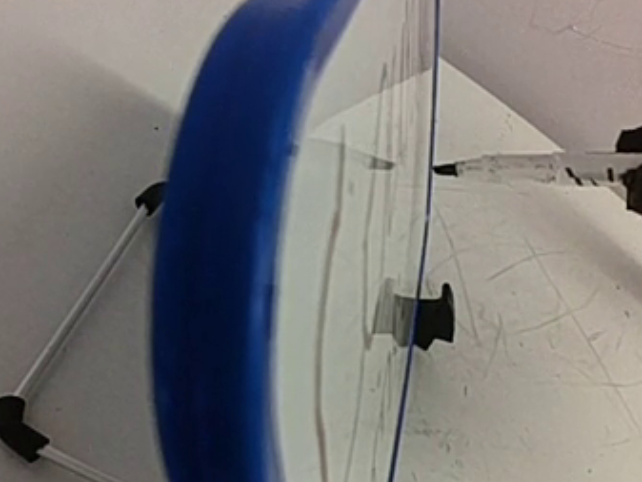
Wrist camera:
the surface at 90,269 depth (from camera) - 276 millimeters
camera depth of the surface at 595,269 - 513 millimeters
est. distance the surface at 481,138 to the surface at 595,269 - 157 millimeters
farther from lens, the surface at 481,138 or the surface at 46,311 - The surface at 481,138
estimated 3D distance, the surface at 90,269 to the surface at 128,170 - 75 millimeters
